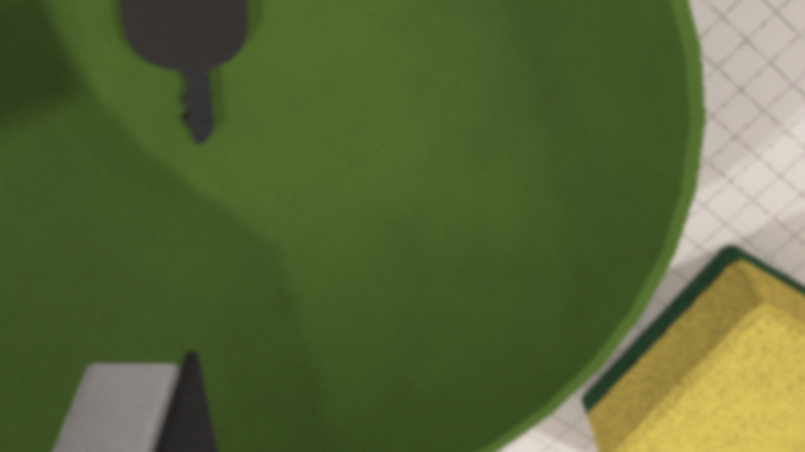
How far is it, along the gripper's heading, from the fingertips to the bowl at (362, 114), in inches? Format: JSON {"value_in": 6.3}
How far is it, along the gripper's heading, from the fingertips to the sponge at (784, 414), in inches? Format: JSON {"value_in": 6.1}
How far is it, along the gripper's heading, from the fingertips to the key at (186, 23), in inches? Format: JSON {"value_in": 6.0}
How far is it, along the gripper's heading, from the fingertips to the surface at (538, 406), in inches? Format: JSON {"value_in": 4.5}
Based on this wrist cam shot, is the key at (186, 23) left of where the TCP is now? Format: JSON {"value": true}
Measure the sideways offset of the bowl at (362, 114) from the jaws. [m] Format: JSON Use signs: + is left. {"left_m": 0.044}
